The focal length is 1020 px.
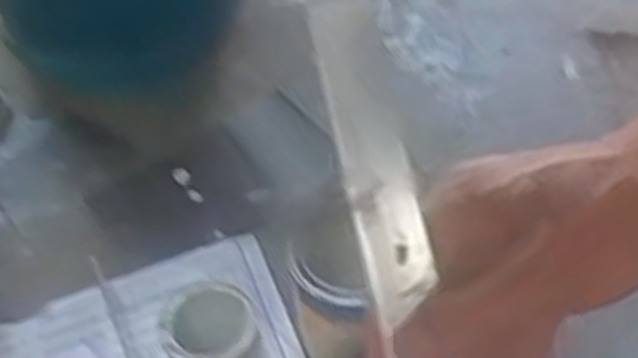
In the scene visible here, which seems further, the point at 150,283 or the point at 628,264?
the point at 150,283

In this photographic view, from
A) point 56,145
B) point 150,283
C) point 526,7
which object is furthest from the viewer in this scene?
point 526,7

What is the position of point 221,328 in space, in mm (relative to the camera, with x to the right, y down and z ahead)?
(-79, 121, 819)

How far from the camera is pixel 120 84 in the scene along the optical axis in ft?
3.45

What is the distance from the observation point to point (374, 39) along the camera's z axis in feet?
3.54

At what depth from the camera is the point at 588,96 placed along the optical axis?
1024 millimetres

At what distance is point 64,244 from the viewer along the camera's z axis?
2.956ft

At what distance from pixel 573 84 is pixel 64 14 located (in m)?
0.51

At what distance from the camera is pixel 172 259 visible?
2.963 feet

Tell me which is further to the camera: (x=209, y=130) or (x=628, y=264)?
(x=209, y=130)

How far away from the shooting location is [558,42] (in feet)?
3.54

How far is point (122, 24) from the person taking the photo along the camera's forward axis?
1.04 meters

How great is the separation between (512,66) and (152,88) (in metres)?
0.37

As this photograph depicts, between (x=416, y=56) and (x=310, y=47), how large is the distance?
0.11 meters

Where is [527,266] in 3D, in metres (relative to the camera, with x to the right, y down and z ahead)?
(0.073, 0.031, 0.365)

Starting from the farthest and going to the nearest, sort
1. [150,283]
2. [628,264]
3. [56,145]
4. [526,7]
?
[526,7] → [56,145] → [150,283] → [628,264]

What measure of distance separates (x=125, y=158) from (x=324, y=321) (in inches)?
13.67

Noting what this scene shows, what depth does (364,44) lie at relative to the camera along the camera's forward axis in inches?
42.19

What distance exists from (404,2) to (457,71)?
0.382 ft

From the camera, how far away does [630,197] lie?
361mm

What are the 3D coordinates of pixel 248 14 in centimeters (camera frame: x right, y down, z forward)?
(-7.7, -17.8, 110.5)

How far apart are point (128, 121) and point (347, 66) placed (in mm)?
232
